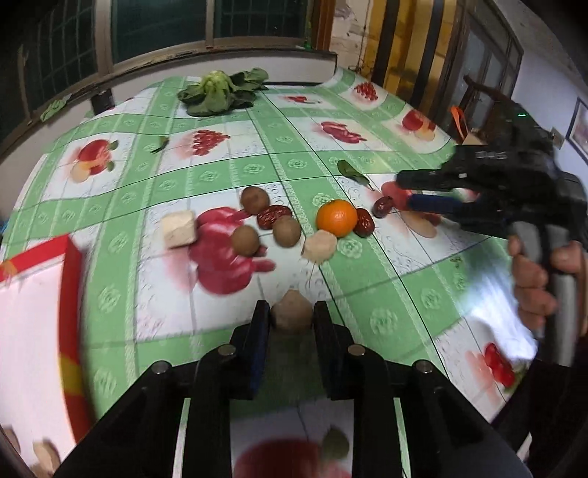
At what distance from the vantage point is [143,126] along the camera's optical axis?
0.280 m

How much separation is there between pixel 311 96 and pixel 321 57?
0.972 metres

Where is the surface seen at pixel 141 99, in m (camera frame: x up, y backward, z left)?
(0.296, -0.300, 0.297)

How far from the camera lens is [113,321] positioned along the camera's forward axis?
0.121 m

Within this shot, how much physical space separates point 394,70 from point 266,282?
154.8cm

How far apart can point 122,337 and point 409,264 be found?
0.231 meters

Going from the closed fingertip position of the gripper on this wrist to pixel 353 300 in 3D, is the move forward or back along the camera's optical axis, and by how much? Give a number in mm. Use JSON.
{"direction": "forward", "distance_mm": 21}

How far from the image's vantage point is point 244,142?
27.6 centimetres

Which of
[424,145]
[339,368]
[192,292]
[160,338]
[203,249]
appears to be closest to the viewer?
[339,368]

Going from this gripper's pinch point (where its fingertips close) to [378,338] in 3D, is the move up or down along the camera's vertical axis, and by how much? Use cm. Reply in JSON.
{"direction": "down", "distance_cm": 2.5}

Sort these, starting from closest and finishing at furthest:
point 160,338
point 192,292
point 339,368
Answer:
point 339,368, point 160,338, point 192,292

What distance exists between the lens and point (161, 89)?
339 mm

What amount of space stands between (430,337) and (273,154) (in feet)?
0.823

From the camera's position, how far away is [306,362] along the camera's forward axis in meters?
0.123

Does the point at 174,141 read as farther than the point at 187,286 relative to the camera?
Yes

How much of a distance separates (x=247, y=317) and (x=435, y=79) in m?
1.712

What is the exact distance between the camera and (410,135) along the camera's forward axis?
36.3cm

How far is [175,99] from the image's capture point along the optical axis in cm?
34.7

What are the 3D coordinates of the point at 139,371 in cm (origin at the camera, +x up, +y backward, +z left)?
(-7.8, -10.4, 9.7)

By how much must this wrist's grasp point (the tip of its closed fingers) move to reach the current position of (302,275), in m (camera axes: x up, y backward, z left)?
(0.016, -0.030, -0.008)

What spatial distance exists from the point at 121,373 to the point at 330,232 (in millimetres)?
184

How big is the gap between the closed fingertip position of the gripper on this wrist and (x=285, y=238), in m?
0.055

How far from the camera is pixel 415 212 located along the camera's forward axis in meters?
0.220

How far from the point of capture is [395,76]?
0.989 m

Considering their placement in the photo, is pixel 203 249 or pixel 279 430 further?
pixel 203 249

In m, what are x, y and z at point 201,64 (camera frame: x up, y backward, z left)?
(0.975, -0.826, 0.477)

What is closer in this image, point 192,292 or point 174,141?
point 192,292
